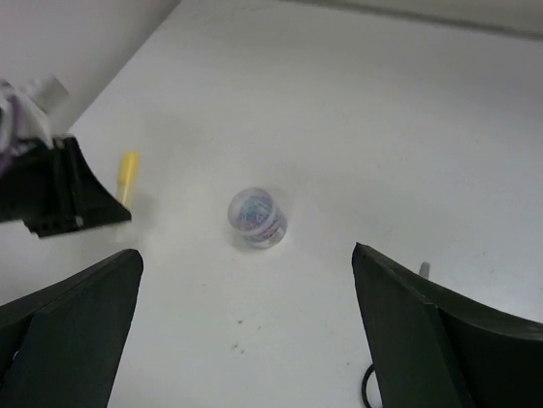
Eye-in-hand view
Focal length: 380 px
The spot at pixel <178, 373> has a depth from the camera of 0.44 m.
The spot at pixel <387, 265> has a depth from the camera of 0.12 m.
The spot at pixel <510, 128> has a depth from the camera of 0.44 m.
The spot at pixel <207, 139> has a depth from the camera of 0.59 m.
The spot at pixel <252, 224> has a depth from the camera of 0.45 m.
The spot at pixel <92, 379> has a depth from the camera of 0.10 m.
